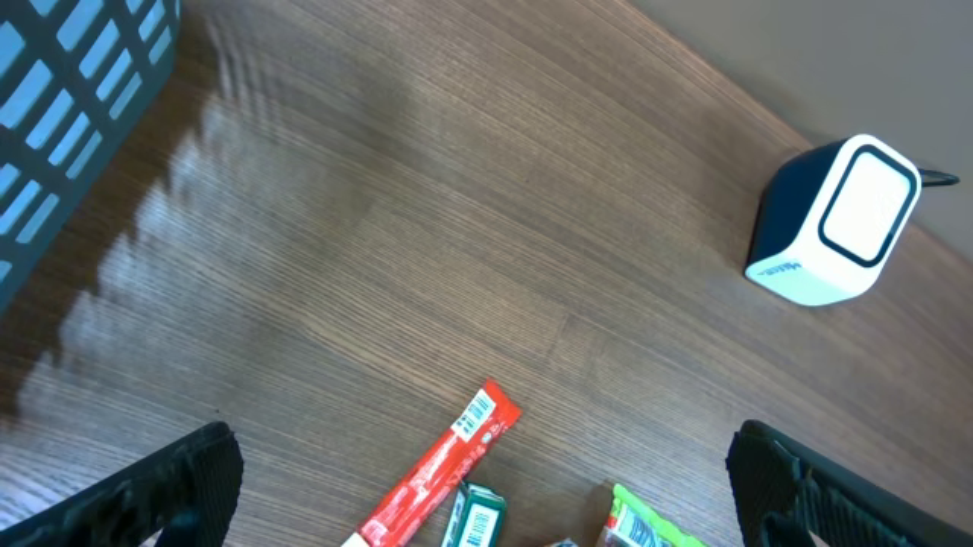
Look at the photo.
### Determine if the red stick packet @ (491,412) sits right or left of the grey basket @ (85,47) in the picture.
right

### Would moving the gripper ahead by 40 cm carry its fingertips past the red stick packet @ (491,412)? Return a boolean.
true

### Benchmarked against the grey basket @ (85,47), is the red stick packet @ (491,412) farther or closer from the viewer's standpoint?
farther

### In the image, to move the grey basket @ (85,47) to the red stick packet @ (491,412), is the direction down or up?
down

